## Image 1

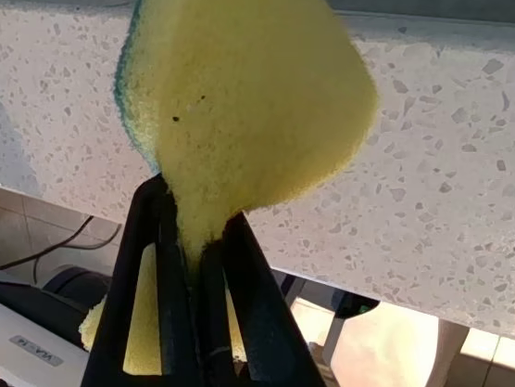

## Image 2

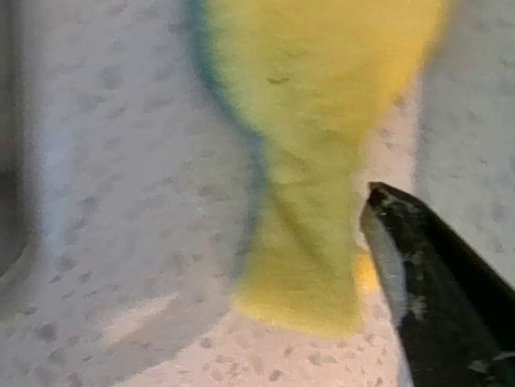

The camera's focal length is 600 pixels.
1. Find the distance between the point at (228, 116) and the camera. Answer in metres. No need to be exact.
0.17 metres
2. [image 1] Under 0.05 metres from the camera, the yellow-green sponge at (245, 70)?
No
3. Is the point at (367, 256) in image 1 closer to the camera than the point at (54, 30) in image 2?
No
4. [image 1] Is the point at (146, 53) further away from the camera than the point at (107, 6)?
No
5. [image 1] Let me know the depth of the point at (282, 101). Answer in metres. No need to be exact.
0.13 metres
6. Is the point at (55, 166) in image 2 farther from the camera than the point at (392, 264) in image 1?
No
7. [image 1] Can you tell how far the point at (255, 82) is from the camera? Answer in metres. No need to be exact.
0.13 metres
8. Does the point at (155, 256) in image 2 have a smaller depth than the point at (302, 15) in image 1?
No
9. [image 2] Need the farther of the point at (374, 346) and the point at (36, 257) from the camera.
The point at (374, 346)
